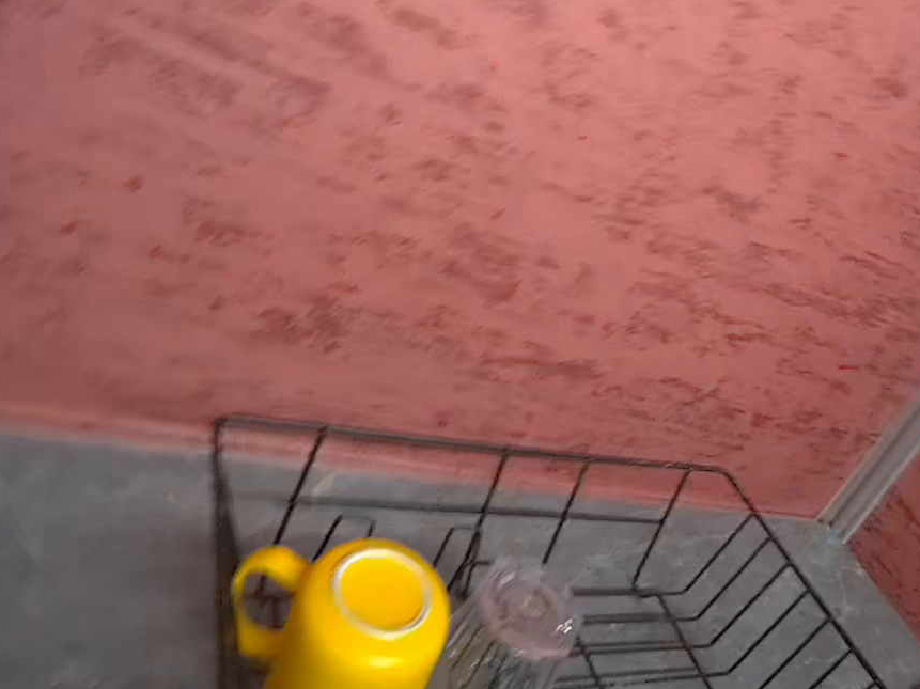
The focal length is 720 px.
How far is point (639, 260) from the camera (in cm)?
64.0
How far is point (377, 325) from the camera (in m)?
0.583
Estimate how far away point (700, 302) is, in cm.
69.6
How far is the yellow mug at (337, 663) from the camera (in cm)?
36.6
